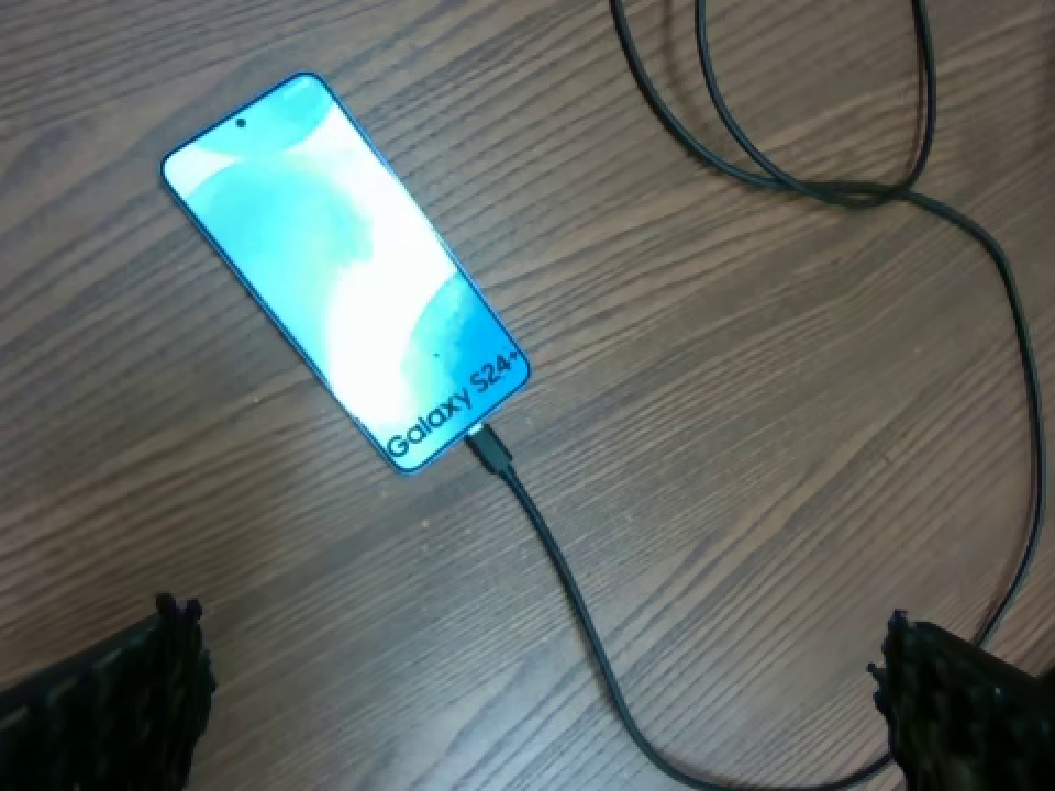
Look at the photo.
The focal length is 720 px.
Operator: How much jaw opening does the small rectangular smartphone require?
A: 125 millimeters B: 207 millimeters C: 75 millimeters
Robot: C: 75 millimeters
Operator: how long is the small rectangular smartphone actually, not in the image
A: 93 millimeters B: 33 millimeters C: 156 millimeters D: 56 millimeters
Robot: C: 156 millimeters
Operator: So how far away from us is the small rectangular smartphone in this picture?
A: 1102 millimeters B: 558 millimeters C: 282 millimeters D: 143 millimeters
Robot: C: 282 millimeters
